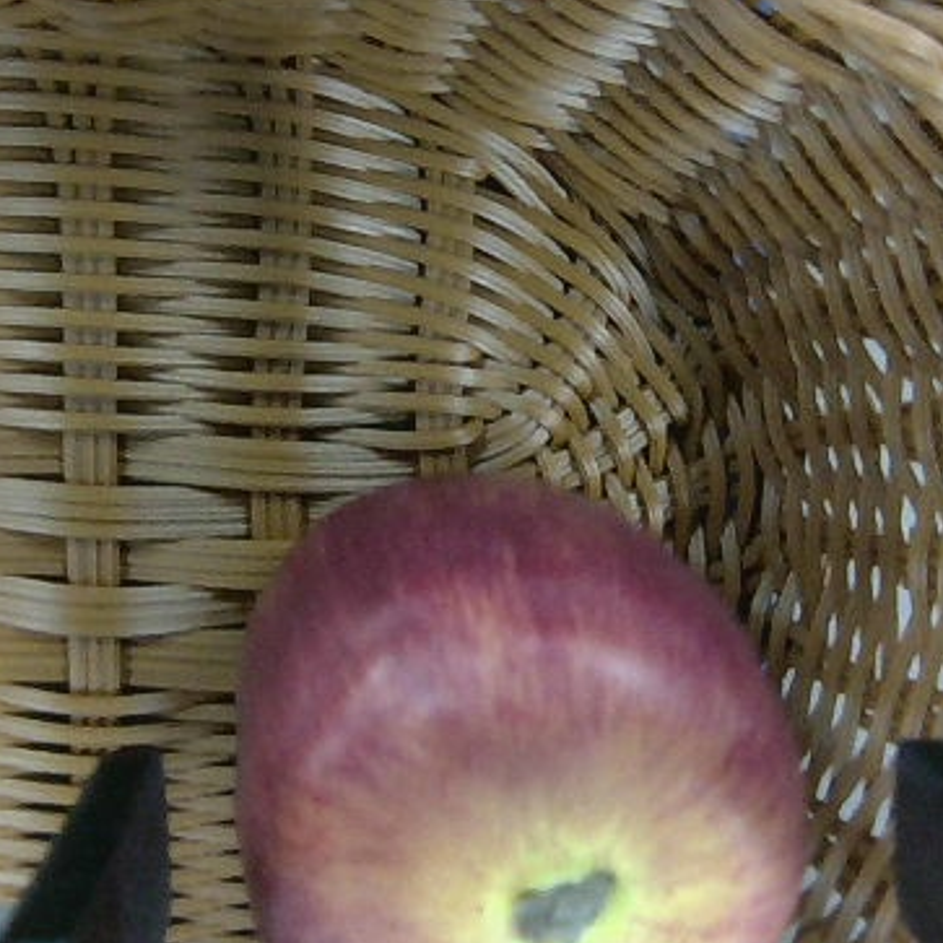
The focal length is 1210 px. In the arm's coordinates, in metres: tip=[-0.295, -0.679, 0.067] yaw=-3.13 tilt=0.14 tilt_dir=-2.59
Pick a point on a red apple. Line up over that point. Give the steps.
Red apple: at (518, 754)
Going straight down, the gripper lands at: (522, 775)
Error right in the image: about -0.002 m
Error up in the image: about 0.005 m
Image right, in the arm's axes = (cos(yaw), sin(yaw)) = (cos(-3.13), sin(-3.13)) = (-1.000, -0.012)
Image up, in the arm's axes = (-sin(yaw), cos(yaw)) = (0.012, -1.000)
Move = error right * image right + error up * image up = -0.002 * (-1.000, -0.012) + 0.005 * (0.012, -1.000) = (0.002, -0.005) m
Target = tip + move = (-0.295, -0.679) + (0.002, -0.005) = (-0.293, -0.684) m
Length of the move = sqrt(0.002^2 + (-0.005)^2) = 0.005 m
Lined up to begin with (within 0.02 m)? 0.005 < 0.02, so yes
